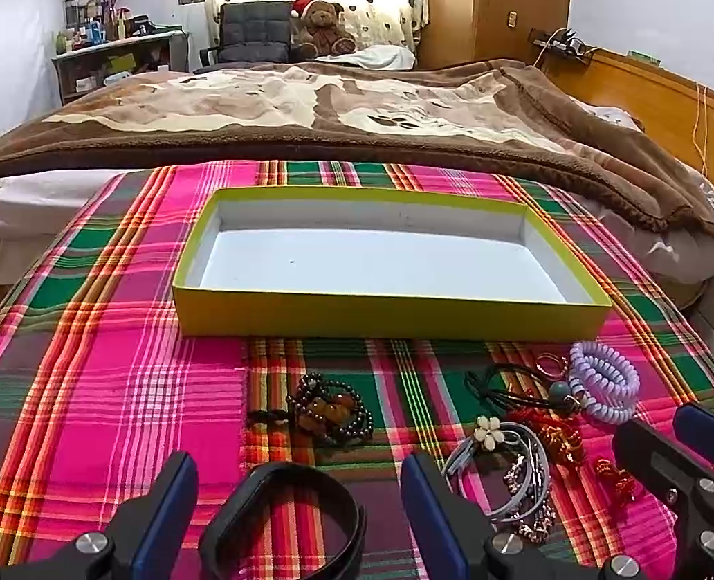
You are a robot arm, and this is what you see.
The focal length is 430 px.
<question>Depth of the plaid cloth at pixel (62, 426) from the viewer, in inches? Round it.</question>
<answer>7 inches</answer>
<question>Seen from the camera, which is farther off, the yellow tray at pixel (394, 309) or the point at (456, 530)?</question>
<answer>the yellow tray at pixel (394, 309)</answer>
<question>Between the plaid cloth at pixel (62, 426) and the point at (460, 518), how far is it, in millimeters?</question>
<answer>192 millimeters</answer>
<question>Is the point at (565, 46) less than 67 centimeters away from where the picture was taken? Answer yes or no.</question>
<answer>no</answer>
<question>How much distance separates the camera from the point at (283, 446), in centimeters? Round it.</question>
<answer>18 centimeters</answer>
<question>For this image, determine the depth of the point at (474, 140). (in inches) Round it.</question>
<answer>34 inches</answer>
